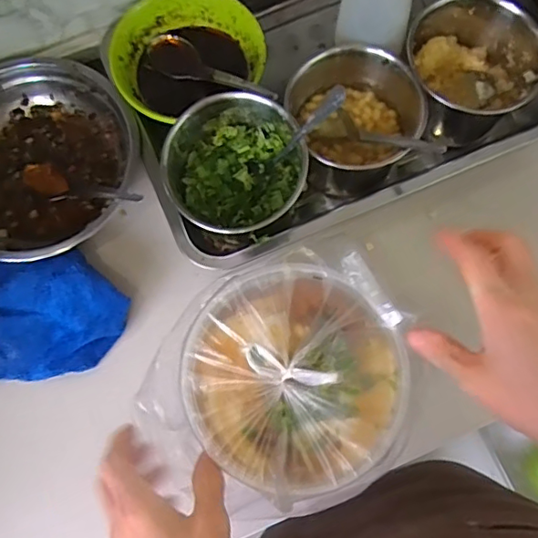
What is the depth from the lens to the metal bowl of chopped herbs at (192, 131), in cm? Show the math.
Opposite edges: (160, 163), (309, 163)
Physical span across the line of sight ≈ 13.3 cm
Apparent span = 309 - 160 = 149 px
Focal length ≈ 550 px
Distance from the camera = focal length * physical span / apparent span = 550 * 13.3 / 149 = 49.1 cm
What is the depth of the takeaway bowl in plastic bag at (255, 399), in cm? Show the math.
Opposite edges: (133, 401), (410, 399)
Physical span across the line of sight ≈ 19.0 cm
Apparent span = sqrt((410 - 133)^2 + (401 - 399)^2) = 277 px
Distance from the camera = focal length * physical span / apparent span = 550 * 19.0 / 277 = 37.7 cm
